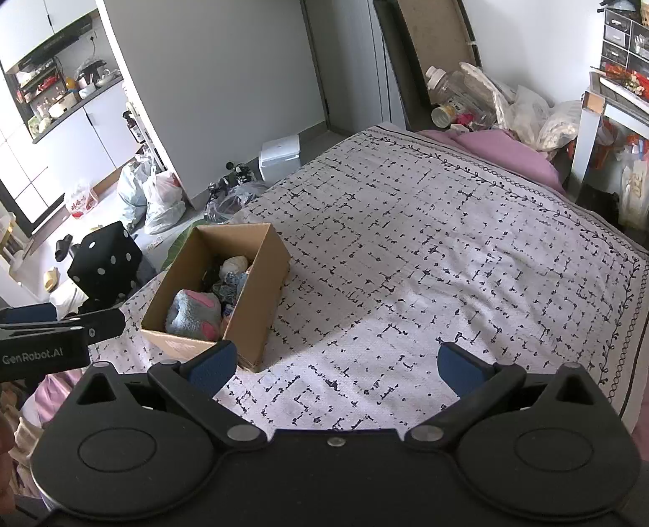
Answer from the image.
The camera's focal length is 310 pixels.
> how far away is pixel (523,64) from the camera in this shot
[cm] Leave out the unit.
70.0
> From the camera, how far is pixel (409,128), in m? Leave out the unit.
0.786
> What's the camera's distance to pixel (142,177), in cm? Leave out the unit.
139.3
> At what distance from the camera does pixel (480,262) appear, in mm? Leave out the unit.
433
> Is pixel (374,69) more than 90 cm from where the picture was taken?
Yes.
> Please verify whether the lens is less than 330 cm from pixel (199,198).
Yes.
